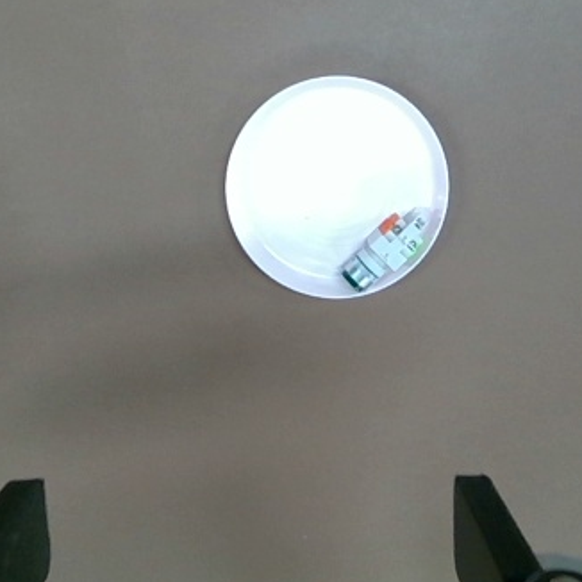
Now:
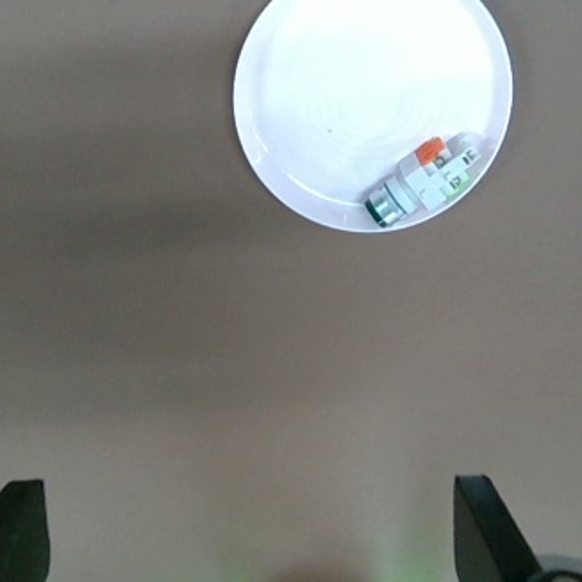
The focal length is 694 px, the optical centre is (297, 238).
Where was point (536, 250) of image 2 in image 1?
[494, 302]
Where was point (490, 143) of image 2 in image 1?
[437, 213]
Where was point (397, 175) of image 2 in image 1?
[365, 247]
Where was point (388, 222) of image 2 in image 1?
[363, 286]
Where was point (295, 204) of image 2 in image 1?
[284, 279]
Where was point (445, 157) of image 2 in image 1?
[401, 226]
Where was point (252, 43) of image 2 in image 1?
[236, 154]
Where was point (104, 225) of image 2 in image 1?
[127, 317]
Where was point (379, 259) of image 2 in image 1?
[359, 322]
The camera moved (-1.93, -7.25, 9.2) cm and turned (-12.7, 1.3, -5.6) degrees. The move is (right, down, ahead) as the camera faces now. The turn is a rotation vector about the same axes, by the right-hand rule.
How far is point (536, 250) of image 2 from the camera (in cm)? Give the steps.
In image 1: (494, 302)
Lens distortion: small
Without the rotation = (494, 302) rotated by (12.7, -1.3, 5.6) degrees = (478, 166)
Shift in y = 166 − 250 = -84 px
Pixels from centre = 166 − 238 = -72 px
Depth = (focal length × move down − pixels from centre × move ahead) ÷ shift = (694 × (-7.25) − (-72) × 9.2) ÷ (-84) = (-5031.5 − (-662.4)) ÷ (-84) = -4369.1 ÷ (-84) = 52.0 cm
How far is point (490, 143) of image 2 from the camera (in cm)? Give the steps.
In image 1: (437, 213)
Lens distortion: small
Without the rotation = (437, 213) rotated by (12.7, -1.3, 5.6) degrees = (434, 69)
Shift in y = 69 − 143 = -74 px
Pixels from centre = 69 − 238 = -169 px
Depth = (focal length × move down − pixels from centre × move ahead) ÷ shift = (694 × (-7.25) − (-169) × 9.2) ÷ (-74) = (-5031.5 − (-1554.8)) ÷ (-74) = -3476.7 ÷ (-74) = 47.0 cm
